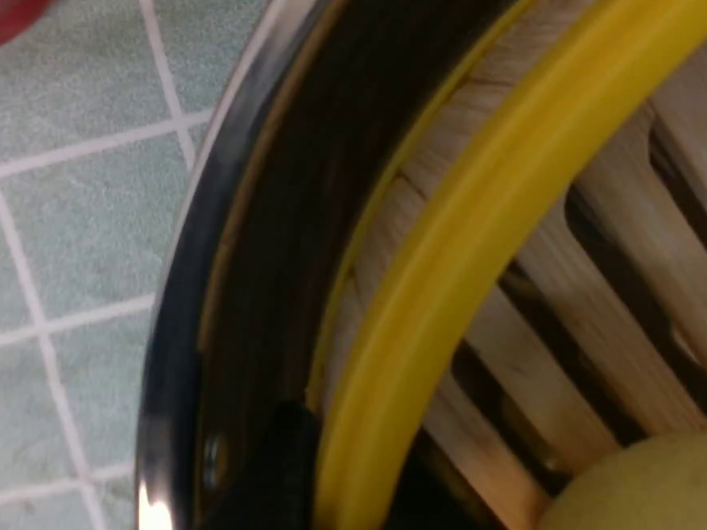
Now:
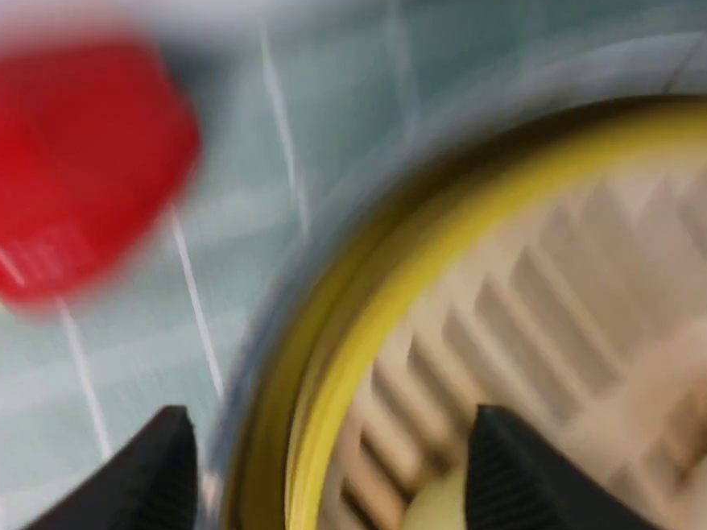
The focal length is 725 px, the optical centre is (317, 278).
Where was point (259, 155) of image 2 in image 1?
out of view
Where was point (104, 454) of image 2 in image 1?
[26, 267]
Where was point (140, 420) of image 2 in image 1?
[83, 212]
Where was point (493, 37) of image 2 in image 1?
out of view
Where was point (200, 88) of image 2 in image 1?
out of view
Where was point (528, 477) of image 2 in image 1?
on the gripper
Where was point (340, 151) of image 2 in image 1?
out of view
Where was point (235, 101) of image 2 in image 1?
out of view
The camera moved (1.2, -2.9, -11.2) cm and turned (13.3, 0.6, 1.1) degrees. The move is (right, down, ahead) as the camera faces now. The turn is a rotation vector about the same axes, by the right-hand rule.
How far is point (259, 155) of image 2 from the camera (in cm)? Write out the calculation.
In image 1: out of view, so can't triangulate
Depth by eye ≈ 28.2 cm
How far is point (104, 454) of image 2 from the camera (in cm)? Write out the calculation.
In image 1: (26, 267)
Lens distortion: small
Corrected for the turn = (26, 267) rotated by (-13.3, -0.6, -1.1) degrees = (11, 444)
Disparity in x = 11 - 104 = -93 px
Pixels from centre = 11 - 317 = -306 px
Depth = (focal length · move right - pixels from centre · move ahead) / disparity = (725 · 1.2 - (-306) · (-11.2)) / (-93) = (870 - 3427.2) / (-93) = -2557.2 / (-93) = 27.5 cm
